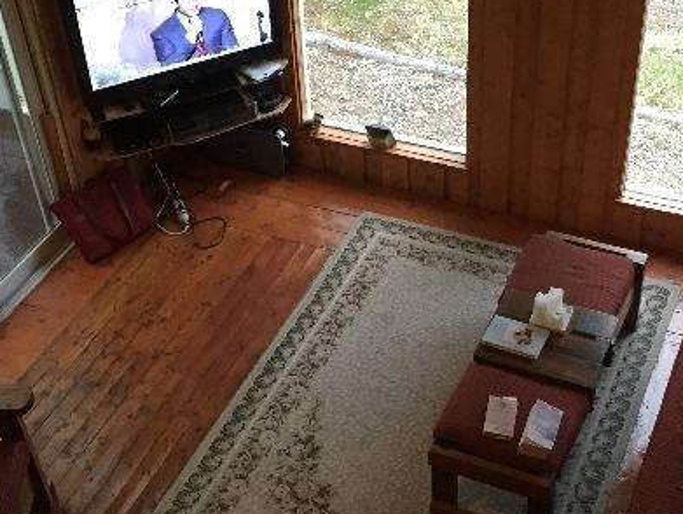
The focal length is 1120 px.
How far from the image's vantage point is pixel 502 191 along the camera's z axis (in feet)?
18.6

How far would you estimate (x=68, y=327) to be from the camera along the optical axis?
17.0 ft

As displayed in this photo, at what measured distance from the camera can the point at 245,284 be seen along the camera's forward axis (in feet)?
17.6

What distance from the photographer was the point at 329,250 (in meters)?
5.55

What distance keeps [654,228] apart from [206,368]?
2.26 metres

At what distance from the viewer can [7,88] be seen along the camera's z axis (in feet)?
17.0

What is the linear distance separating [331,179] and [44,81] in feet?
5.21

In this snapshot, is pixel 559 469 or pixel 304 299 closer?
pixel 559 469

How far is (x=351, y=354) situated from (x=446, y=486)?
39.6 inches

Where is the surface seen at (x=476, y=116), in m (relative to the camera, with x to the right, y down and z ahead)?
(0.66, -0.69, 5.46)

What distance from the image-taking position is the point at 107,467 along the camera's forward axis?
4.49m

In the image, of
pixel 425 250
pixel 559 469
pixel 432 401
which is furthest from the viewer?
pixel 425 250

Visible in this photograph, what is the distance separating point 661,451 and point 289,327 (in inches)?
74.2

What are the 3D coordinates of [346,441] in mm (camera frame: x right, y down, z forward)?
(23, 748, 4524)

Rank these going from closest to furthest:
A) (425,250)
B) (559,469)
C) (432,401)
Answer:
(559,469) < (432,401) < (425,250)

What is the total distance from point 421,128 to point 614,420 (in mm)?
1972

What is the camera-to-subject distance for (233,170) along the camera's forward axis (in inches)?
242

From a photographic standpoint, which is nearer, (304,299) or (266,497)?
(266,497)

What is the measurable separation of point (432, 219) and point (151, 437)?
1921mm

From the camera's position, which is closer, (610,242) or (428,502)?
(428,502)

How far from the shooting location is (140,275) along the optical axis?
545 cm

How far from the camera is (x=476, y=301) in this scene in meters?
5.17

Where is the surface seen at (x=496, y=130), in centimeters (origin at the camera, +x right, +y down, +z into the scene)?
(76, -62, 546)
